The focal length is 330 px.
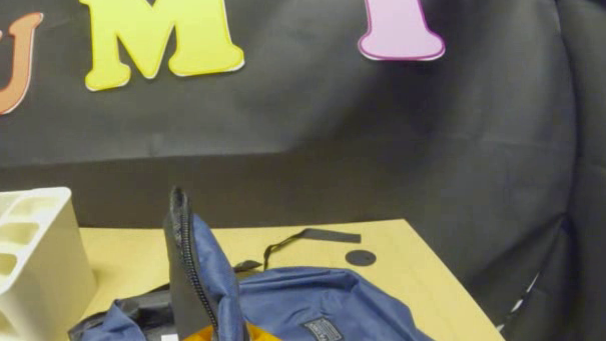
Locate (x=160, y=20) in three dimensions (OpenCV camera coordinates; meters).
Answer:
(-0.265, -0.363, 0.570)

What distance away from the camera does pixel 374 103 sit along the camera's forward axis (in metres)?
0.603

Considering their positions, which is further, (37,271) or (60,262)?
(60,262)

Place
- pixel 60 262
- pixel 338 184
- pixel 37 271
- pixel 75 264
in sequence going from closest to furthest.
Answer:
pixel 37 271 → pixel 60 262 → pixel 75 264 → pixel 338 184

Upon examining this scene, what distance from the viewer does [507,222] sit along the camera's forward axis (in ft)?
2.108

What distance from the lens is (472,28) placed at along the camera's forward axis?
1.768 feet

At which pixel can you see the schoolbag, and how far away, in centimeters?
(363, 340), 33.0 centimeters

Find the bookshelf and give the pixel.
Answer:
(11, 271)

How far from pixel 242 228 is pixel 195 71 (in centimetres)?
38.4

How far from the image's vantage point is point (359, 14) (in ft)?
1.800

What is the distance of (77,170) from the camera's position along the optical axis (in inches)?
24.89

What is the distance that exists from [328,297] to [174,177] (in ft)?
1.366

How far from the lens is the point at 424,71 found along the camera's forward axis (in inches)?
22.71

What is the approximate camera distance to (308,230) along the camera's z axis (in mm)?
668

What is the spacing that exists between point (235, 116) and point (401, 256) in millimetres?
427

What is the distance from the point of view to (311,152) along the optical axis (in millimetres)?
634

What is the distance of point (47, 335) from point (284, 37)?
657 millimetres

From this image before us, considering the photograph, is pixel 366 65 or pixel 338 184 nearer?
pixel 366 65

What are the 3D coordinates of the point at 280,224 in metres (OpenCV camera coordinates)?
(-0.045, 0.129, 0.693)
